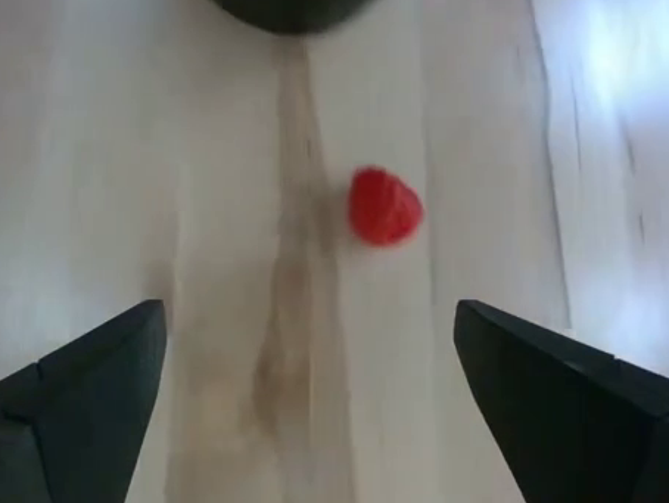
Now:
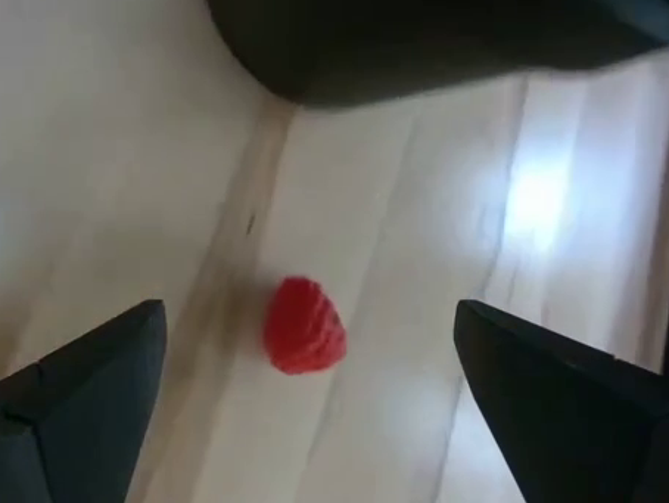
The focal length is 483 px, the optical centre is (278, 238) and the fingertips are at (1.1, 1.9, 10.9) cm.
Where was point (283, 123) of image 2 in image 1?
[300, 56]
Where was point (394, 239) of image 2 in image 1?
[440, 106]
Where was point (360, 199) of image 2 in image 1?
[393, 88]
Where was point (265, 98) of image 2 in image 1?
[273, 41]
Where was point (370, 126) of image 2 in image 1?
[377, 24]
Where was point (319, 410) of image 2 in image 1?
[426, 265]
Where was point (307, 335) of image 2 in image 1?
[386, 210]
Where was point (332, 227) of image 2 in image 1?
[377, 120]
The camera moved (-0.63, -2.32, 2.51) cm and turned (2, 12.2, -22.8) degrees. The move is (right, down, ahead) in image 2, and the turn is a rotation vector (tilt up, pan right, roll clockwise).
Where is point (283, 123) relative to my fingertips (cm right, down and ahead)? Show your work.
Same point in image 1: (300, 56)
Lens distortion: small
Without the rotation = (300, 56) rotated by (-2, -12.2, 22.8) degrees = (265, 77)
Parallax in y = 77 − 123 = -46 px
Pixels from centre = 77 − 238 = -161 px
Depth = (focal length × move down − pixels from centre × move ahead) ÷ parallax = (483 × (-2.32) − (-161) × 2.51) ÷ (-46) = (-1120.56 − (-404.11)) ÷ (-46) = -716.45 ÷ (-46) = 15.6 cm
Right of the camera = (x − centre x) × depth ÷ focal length = (283 − 278) × 15.6 ÷ 483 = 0.2 cm
Down from the camera = (y − centre y) × depth ÷ focal length = (123 − 238) × 15.6 ÷ 483 = -3.7 cm
From the fingertips = (right, down, depth) − fingertips = (0.2, -3.7, 15.6) − (1.1, 1.9, 10.9) = (-0.9, -5.6, 4.7) cm
Is that point where the fingertips would close? no
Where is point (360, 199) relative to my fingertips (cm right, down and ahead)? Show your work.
Same point in image 1: (393, 88)
Lens distortion: small
Without the rotation = (393, 88) rotated by (-2, -12.2, 22.8) degrees = (333, 145)
Parallax in y = 145 − 199 = -54 px
Pixels from centre = 145 − 238 = -93 px
Depth = (focal length × move down − pixels from centre × move ahead) ÷ parallax = (483 × (-2.32) − (-93) × 2.51) ÷ (-54) = (-1120.56 − (-233.43)) ÷ (-54) = -887.13 ÷ (-54) = 16.4 cm
Right of the camera = (x − centre x) × depth ÷ focal length = (360 − 278) × 16.4 ÷ 483 = 2.8 cm
Down from the camera = (y − centre y) × depth ÷ focal length = (199 − 238) × 16.4 ÷ 483 = -1.3 cm
From the fingertips = (right, down, depth) − fingertips = (2.8, -1.3, 16.4) − (1.1, 1.9, 10.9) = (1.7, -3.2, 5.5) cm
Is that point where the fingertips would close? no
